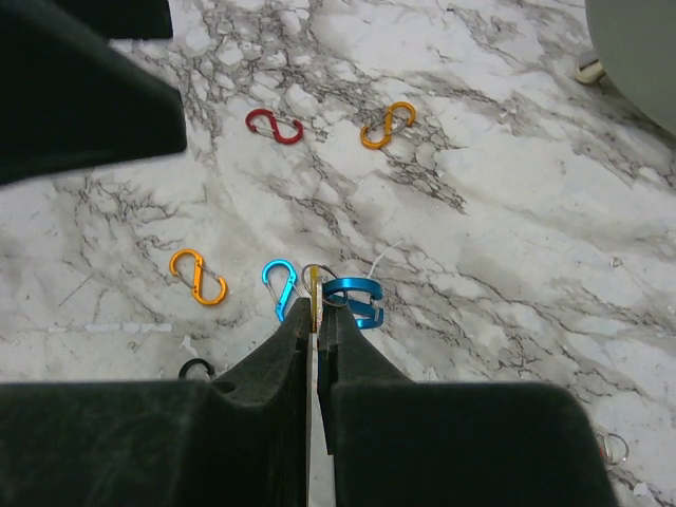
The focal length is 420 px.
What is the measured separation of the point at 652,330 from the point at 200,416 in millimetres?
301

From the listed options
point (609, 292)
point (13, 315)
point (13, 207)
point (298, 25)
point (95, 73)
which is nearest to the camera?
point (95, 73)

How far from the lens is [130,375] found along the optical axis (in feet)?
0.882

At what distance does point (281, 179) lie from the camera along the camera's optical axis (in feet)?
1.051

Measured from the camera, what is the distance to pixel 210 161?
0.333m

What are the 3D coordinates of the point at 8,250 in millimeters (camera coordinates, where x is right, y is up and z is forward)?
(-254, 4, 315)

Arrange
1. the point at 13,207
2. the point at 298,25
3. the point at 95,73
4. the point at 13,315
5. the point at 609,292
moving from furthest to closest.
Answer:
the point at 298,25 → the point at 13,207 → the point at 13,315 → the point at 609,292 → the point at 95,73

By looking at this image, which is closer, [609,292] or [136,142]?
[136,142]

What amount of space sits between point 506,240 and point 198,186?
0.763 ft

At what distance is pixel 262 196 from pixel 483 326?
18.2 cm

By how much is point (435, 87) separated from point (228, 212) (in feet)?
0.650

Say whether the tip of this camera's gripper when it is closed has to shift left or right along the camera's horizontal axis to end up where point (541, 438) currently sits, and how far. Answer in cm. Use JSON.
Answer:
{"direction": "right", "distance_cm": 2.2}

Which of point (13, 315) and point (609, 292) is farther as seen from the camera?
point (13, 315)

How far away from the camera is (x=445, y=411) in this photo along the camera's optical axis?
33 mm

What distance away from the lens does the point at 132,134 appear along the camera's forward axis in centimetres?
8.1

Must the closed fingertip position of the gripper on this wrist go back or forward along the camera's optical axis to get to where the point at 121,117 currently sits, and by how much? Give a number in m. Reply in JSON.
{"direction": "back", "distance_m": 0.071}

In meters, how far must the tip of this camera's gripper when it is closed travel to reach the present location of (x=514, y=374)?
0.159

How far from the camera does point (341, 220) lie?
0.301 metres

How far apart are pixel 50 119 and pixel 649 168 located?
35.7cm

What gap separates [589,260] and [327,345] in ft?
0.801

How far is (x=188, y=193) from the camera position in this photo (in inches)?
12.69

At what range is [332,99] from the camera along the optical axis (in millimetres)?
348

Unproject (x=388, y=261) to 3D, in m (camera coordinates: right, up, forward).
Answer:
(0.033, -0.004, 0.286)

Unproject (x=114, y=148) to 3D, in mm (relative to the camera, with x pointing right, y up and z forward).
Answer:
(-45, 21, 82)

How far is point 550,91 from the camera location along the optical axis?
332 millimetres

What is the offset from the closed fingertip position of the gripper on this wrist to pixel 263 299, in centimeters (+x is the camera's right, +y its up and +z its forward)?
(-4.5, -1.2, 13.3)
